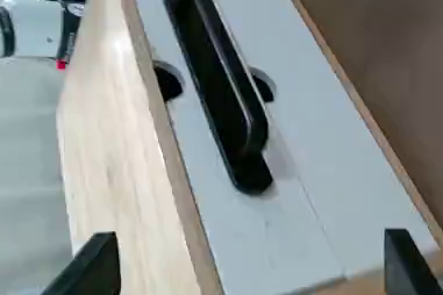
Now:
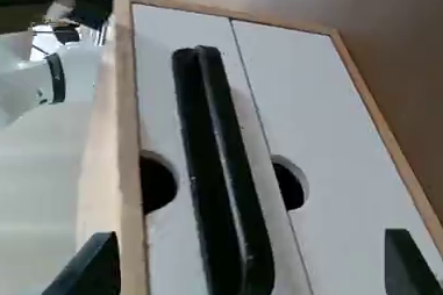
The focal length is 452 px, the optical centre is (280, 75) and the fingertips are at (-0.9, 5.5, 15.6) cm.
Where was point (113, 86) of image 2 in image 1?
[118, 14]
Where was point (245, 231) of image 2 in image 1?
[246, 104]
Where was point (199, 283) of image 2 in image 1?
[213, 147]
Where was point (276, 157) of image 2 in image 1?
[250, 68]
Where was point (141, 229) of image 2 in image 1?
[165, 110]
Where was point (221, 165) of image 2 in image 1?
[222, 65]
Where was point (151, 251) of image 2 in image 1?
[175, 126]
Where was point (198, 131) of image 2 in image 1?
[192, 47]
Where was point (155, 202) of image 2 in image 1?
[168, 95]
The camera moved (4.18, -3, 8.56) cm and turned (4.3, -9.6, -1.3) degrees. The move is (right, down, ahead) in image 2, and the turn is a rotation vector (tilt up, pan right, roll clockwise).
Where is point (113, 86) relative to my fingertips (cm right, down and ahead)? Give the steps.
Same point in image 1: (118, 14)
Lens distortion: small
Corrected for the turn = (118, 14) rotated by (-4.3, 9.6, 1.3) degrees = (201, 48)
Parallax in x = 201 - 113 = 88 px
Pixels from centre = 201 - 280 = -79 px
Depth = (focal length × move right - pixels from centre × move ahead) / parallax = (452 × 4.18 - (-79) × 8.56) / 88 = (1889.36 - (-676.24)) / 88 = 2565.6 / 88 = 29.2 cm
Right of the camera = (x - centre x) × depth / focal length = (113 - 280) × 29.2 / 452 = -10.8 cm
Down from the camera = (y - centre y) × depth / focal length = (86 - 75) × 29.2 / 452 = 0.7 cm
Offset = (right, down, depth) - fingertips = (-10.8, 0.7, 29.2) - (-0.9, 5.5, 15.6) = (-9.9, -4.8, 13.6) cm
Between the fingers? no
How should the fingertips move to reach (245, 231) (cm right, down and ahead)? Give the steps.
Same point in image 1: (246, 104)
Lens distortion: small
Corrected for the turn = (246, 104) rotated by (-4.3, 9.6, 1.3) degrees = (321, 139)
Parallax in y = 139 - 231 = -92 px
Pixels from centre = 139 - 75 = 64 px
Depth = (focal length × move down - pixels from centre × move ahead) / parallax = (452 × (-3) - 64 × 8.56) / (-92) = (-1356 - 547.84) / (-92) = -1903.84 / (-92) = 20.7 cm
Right of the camera = (x - centre x) × depth / focal length = (245 - 280) × 20.7 / 452 = -1.6 cm
Down from the camera = (y - centre y) × depth / focal length = (231 - 75) × 20.7 / 452 = 7.1 cm
Offset = (right, down, depth) - fingertips = (-1.6, 7.1, 20.7) - (-0.9, 5.5, 15.6) = (-0.7, 1.6, 5.1) cm
Between the fingers? no
